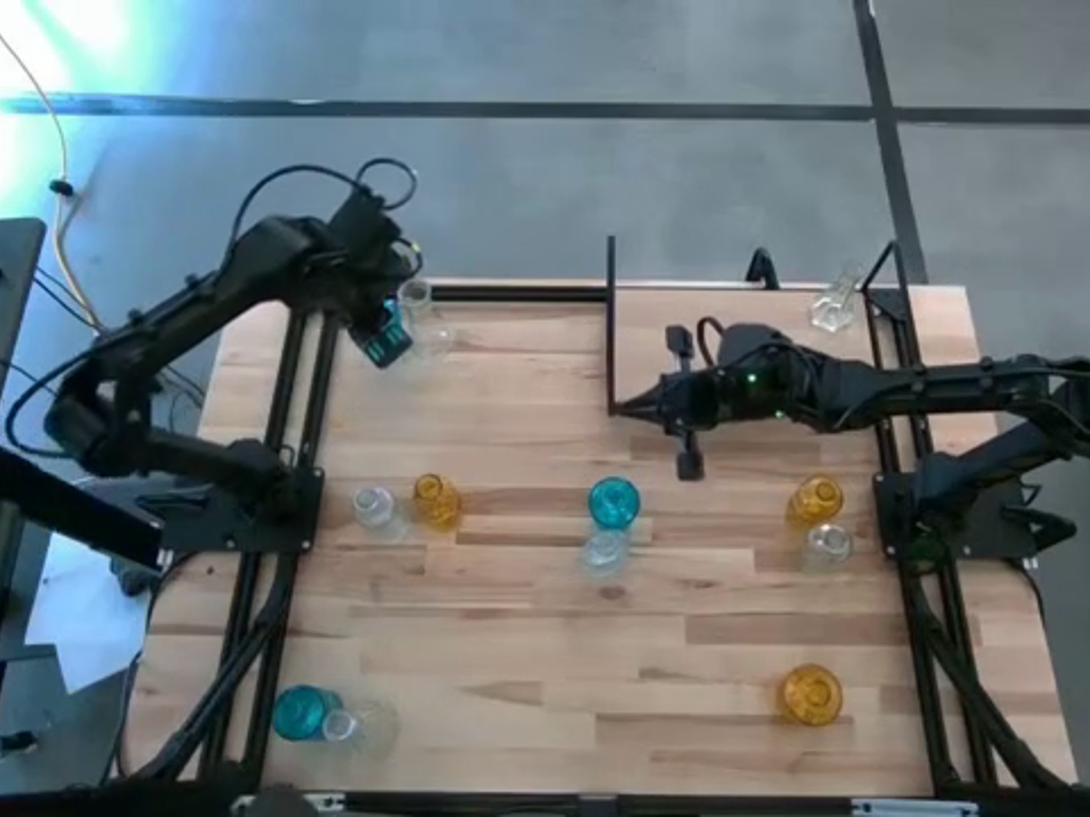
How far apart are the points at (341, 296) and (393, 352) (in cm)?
10.1
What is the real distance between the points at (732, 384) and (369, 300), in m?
0.456
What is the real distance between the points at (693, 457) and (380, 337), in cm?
41.1
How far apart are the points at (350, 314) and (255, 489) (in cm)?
25.1
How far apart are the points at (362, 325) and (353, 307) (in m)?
0.049
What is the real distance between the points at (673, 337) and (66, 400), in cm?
61.6
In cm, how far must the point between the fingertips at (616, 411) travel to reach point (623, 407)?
1.5
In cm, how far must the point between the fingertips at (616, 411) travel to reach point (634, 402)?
3.0
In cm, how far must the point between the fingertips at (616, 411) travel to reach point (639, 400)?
3.7
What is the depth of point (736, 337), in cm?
75.5
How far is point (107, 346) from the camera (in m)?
0.655
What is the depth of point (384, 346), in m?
0.897
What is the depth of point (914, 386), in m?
0.729
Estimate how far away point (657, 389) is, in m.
0.849
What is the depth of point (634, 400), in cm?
87.4
